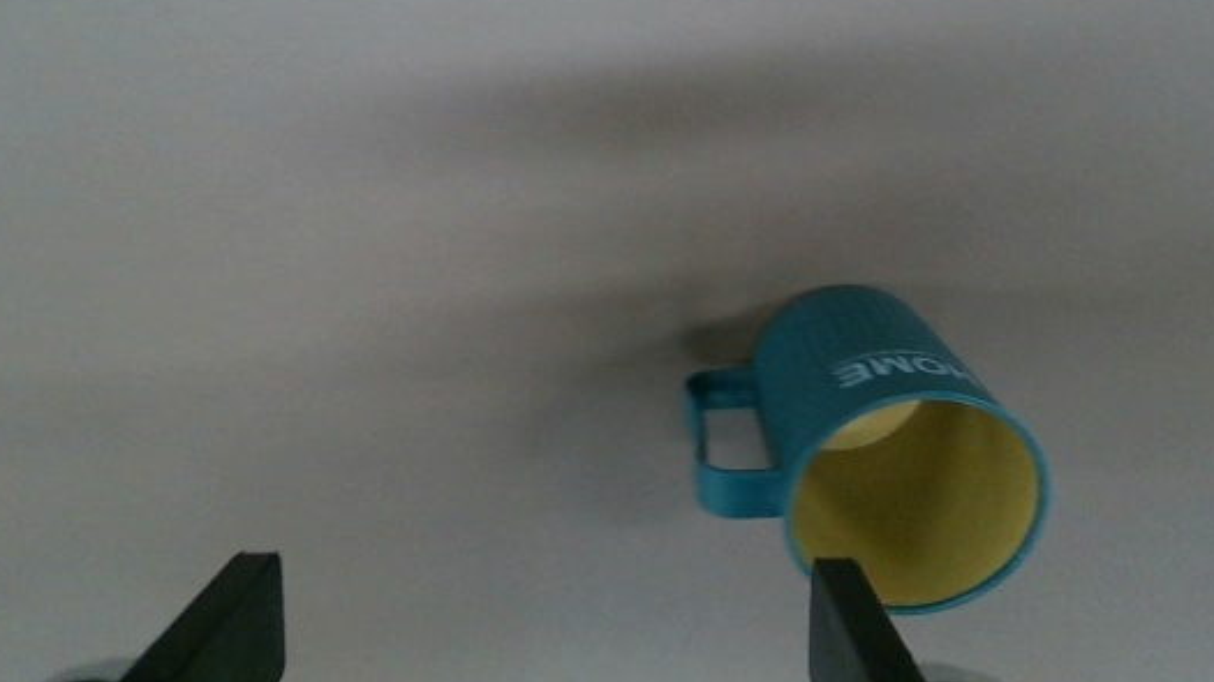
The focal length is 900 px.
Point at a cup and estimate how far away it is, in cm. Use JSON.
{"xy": [905, 472], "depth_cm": 34.5}
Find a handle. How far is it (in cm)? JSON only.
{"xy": [729, 491], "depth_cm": 29.0}
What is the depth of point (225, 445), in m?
0.371
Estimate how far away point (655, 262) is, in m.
0.349
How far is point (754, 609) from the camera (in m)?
0.401
